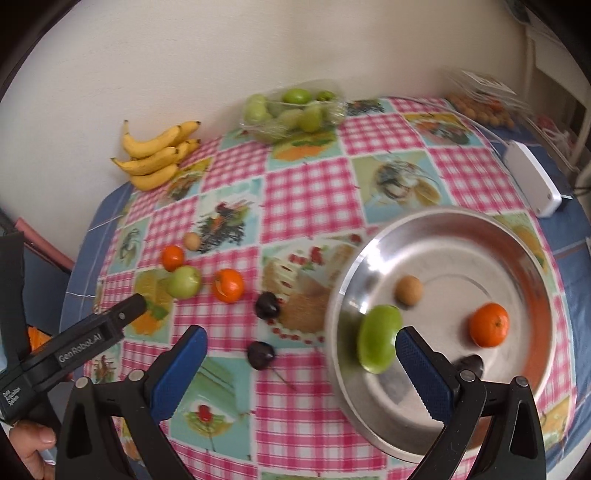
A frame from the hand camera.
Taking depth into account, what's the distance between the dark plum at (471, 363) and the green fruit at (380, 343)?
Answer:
Approximately 86 mm
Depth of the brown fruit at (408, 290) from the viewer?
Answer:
Approximately 181 mm
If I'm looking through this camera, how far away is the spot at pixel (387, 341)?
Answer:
Approximately 157 mm
